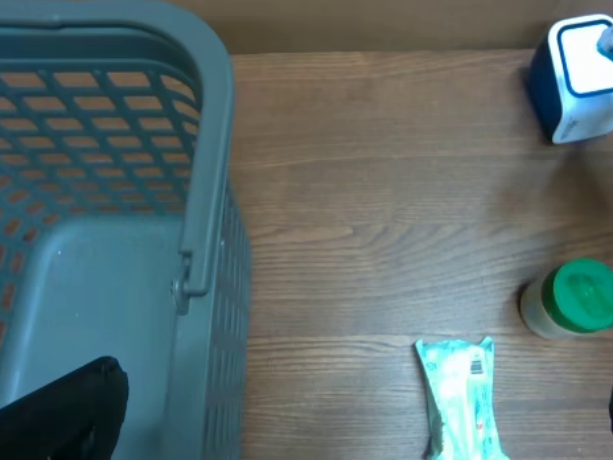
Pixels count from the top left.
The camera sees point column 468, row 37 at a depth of 0.548 m.
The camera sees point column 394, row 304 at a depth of 0.458 m.
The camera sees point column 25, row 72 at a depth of 0.298 m.
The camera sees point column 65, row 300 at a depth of 0.490 m.
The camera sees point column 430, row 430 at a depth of 0.409 m.
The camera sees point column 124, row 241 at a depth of 0.506 m.
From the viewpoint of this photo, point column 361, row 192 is 0.507 m away.
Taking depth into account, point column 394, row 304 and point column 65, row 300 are 0.354 m apart.
